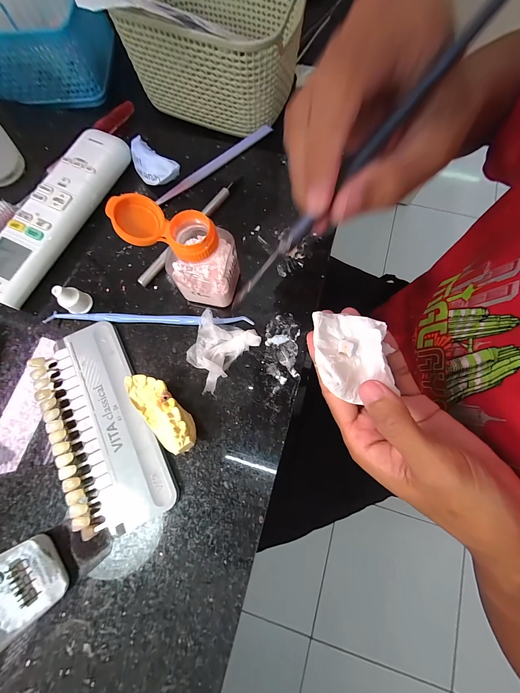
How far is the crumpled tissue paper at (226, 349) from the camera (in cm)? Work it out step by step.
Edge pixels: (234, 327), (204, 393)
Real size across the line of sight ≈ 5.6 cm
Apparent size = √((234 - 204)² + (393 - 327)²) = 72 px
Focal length ≈ 260 px
Distance from the camera = focal length · real size / apparent size = 260 · 5.6 / 72 = 20.2 cm
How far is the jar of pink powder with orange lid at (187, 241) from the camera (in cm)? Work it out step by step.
Edge pixels: (111, 196), (228, 306)
Real size across the line of sight ≈ 11.2 cm
Apparent size = √((228 - 111)² + (306 - 196)²) = 161 px
Distance from the camera = focal length · real size / apparent size = 260 · 11.2 / 161 = 18.1 cm
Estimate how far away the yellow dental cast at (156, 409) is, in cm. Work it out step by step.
Edge pixels: (135, 374), (190, 450)
Real size across the line of sight ≈ 6.5 cm
Apparent size = √((190 - 135)² + (450 - 374)²) = 94 px
Distance from the camera = focal length · real size / apparent size = 260 · 6.5 / 94 = 18.0 cm
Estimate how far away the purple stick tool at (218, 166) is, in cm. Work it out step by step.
Edge pixels: (157, 204), (271, 127)
Real size across the line of sight ≈ 13.1 cm
Apparent size = √((271 - 157)² + (204 - 127)²) = 138 px
Distance from the camera = focal length · real size / apparent size = 260 · 13.1 / 138 = 24.7 cm
